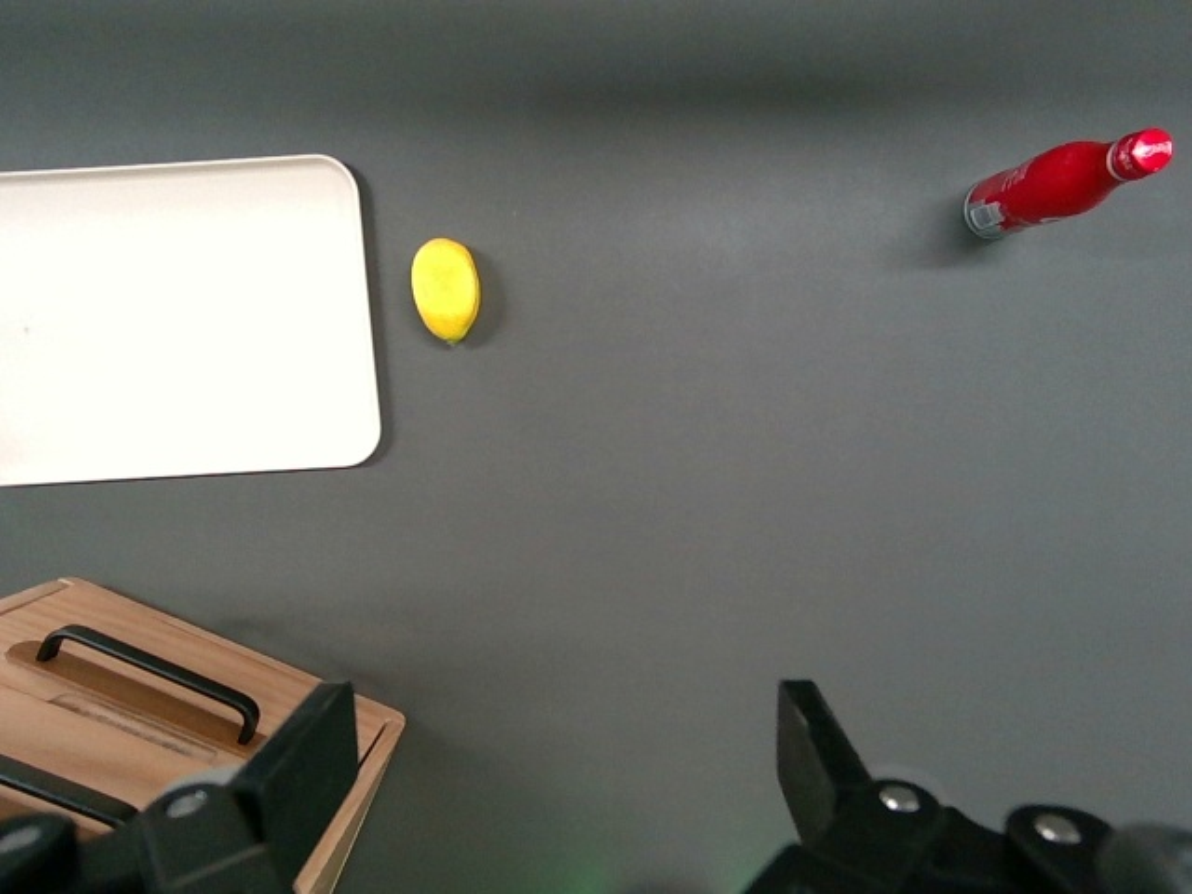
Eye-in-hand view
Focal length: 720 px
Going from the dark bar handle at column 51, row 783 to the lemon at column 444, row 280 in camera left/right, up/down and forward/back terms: 18.5 cm right, 32.9 cm up and 18.0 cm forward.
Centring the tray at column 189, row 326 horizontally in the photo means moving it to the right.
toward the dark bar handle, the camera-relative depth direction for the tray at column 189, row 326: closer
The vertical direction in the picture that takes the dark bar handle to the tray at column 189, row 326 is up.
